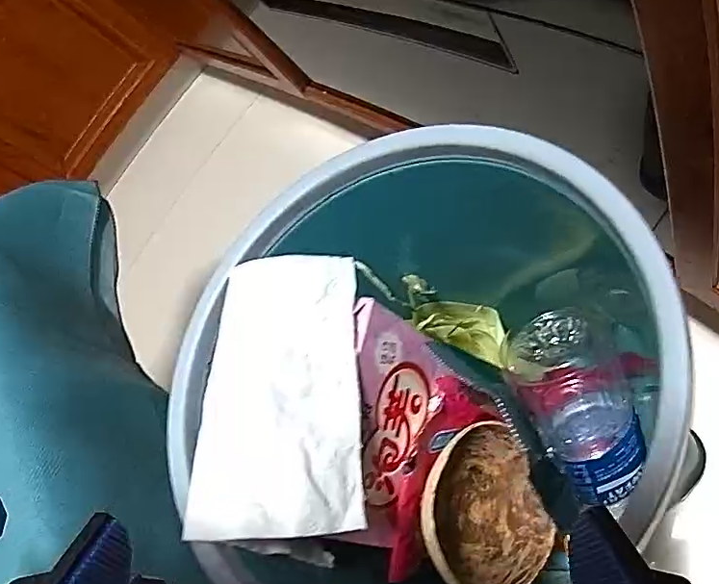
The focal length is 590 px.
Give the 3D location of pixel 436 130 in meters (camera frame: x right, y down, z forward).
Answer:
(0.035, -0.074, 0.263)

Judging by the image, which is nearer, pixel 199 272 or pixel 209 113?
pixel 199 272

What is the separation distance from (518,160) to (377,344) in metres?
0.113

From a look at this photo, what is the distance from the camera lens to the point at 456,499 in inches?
12.18

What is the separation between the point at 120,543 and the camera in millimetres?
101

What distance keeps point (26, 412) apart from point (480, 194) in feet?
0.860

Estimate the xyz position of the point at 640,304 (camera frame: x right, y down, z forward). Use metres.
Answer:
(0.101, 0.002, 0.198)

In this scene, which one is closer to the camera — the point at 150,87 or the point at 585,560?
the point at 585,560

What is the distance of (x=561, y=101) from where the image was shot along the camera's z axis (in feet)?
1.326

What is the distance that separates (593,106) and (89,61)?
107.7cm

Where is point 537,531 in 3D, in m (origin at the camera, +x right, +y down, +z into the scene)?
(0.102, 0.133, 0.305)

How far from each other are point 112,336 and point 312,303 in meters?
0.276

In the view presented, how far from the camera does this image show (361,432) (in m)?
0.272

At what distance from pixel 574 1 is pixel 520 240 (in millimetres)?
142

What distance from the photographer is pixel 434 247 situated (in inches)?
12.57

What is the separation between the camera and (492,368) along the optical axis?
33.4cm

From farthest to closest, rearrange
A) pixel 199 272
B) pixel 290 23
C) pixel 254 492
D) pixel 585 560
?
pixel 199 272
pixel 290 23
pixel 254 492
pixel 585 560

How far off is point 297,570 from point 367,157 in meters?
0.202

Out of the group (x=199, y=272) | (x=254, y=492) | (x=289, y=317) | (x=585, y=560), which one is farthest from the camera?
(x=199, y=272)

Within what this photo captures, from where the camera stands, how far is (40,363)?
1.071ft

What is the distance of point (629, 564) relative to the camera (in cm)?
8.5

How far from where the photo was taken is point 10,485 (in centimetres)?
25.0
